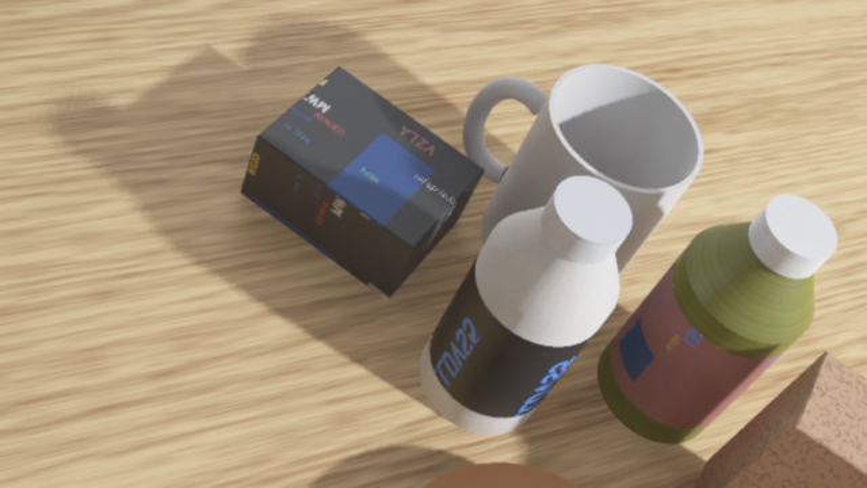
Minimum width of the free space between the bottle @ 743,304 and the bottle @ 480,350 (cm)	3.0 cm
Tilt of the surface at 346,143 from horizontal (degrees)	0°
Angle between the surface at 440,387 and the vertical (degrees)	1°
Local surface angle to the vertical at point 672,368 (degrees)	0°
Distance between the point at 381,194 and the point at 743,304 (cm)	15.6 cm
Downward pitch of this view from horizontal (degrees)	50°
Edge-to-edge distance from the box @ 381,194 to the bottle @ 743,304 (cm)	9.0 cm
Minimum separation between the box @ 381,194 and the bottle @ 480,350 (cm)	2.5 cm
